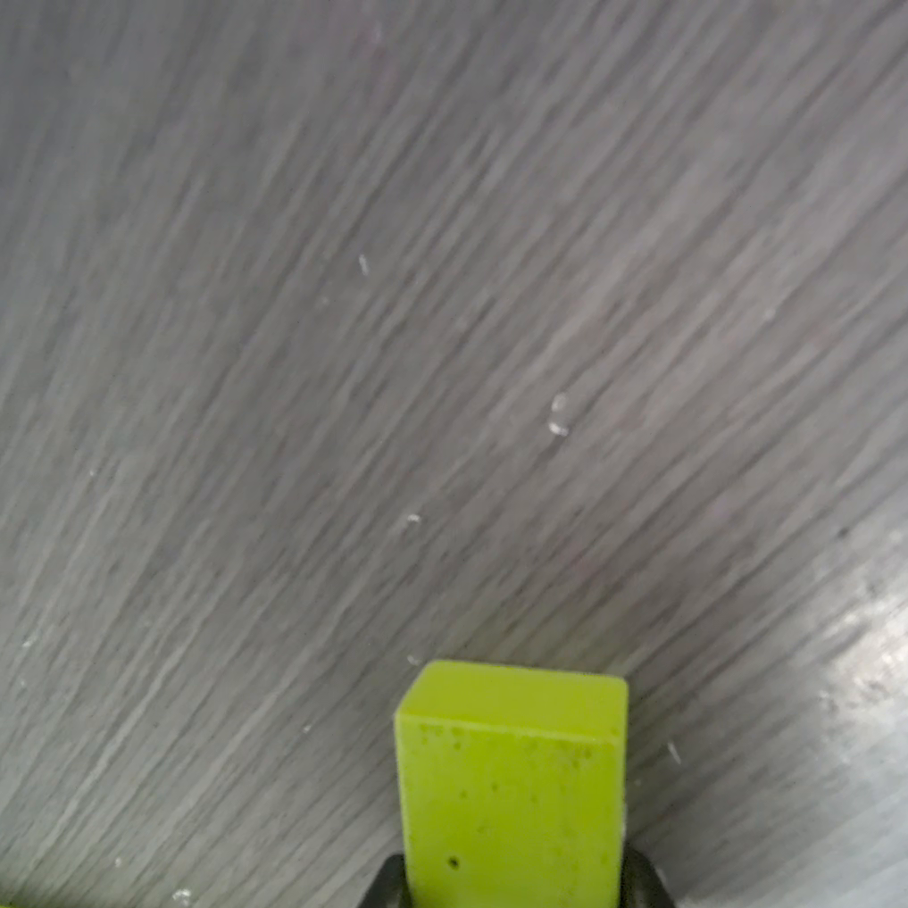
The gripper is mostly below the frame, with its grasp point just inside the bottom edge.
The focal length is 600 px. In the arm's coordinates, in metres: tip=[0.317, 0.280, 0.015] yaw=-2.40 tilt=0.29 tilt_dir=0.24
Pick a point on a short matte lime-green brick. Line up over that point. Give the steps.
Short matte lime-green brick: pixel (512, 788)
Spot straight below the gripper: (534, 881)
Gap right in the picture ~ 0.000 m
Gap up in the picture ~ 0.027 m
Picture right, in the arm's axes = (cos(yaw), sin(yaw)) = (cos(-2.40), sin(-2.40)) = (-0.737, -0.675)
Picture up, in the arm's axes = (-sin(yaw), cos(yaw)) = (0.675, -0.737)
Move = gap right * picture right + gap up * picture up = 0.000 * (-0.737, -0.675) + 0.027 * (0.675, -0.737) = (0.018, -0.020) m
Target = tip + move = (0.317, 0.280) + (0.018, -0.020) = (0.335, 0.260) m
Length of the move = sqrt(0.018**2 + (-0.020)**2) = 0.027 m
Lined up before the move (within 0.02 m)? 0.027 >= 0.02, so no
